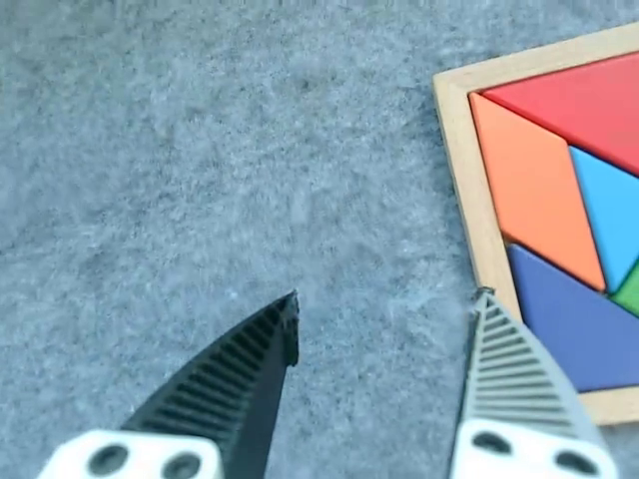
Are the camera and the dark blue triangle at pixel (579, 329) separated by more than 7 inches?
=> nope
Which of pixel (33, 186) and pixel (151, 457) is at the front, depth-wise?
=> pixel (151, 457)
What's the depth of pixel (210, 436) in this frame? Roughly is fine. Don't use digits.
=> three inches
